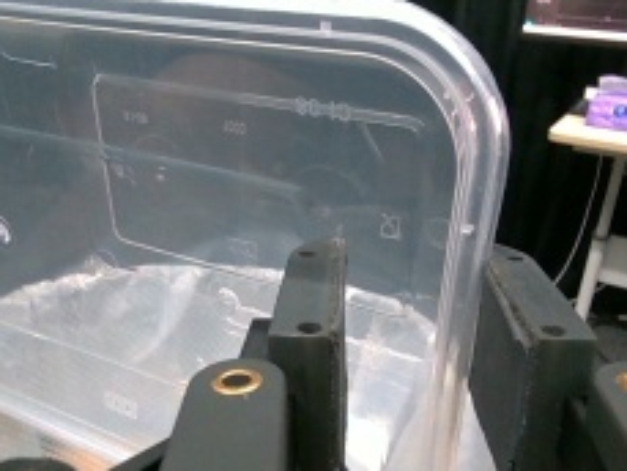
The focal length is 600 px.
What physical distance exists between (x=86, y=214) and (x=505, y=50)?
6.352 ft

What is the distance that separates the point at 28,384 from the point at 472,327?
0.154m

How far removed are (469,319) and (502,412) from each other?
19 millimetres

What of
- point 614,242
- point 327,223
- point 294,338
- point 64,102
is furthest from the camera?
point 614,242

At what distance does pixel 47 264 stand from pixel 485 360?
0.497 feet

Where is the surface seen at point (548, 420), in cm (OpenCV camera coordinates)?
(3.2, 2.5, 7.6)

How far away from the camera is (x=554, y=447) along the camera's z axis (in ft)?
0.254

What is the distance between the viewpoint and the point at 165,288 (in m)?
0.184

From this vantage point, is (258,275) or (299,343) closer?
(299,343)

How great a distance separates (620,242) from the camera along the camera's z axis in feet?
5.342

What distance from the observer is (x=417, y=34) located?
0.087 meters

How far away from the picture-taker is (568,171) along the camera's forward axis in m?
1.855

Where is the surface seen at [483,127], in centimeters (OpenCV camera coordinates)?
(2.5, -1.6, 8.8)

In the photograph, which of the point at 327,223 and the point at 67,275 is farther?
the point at 67,275

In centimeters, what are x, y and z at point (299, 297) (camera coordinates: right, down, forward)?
(-0.2, 0.9, 8.7)

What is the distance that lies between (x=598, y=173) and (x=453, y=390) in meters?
1.883

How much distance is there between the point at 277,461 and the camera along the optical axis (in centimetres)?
5.7

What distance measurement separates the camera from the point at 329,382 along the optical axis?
7.8 cm

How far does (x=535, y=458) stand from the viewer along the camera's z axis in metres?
0.078

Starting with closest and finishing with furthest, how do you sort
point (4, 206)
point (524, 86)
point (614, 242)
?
1. point (4, 206)
2. point (614, 242)
3. point (524, 86)

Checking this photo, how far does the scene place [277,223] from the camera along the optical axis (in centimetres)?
15.1

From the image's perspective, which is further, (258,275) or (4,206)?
(4,206)
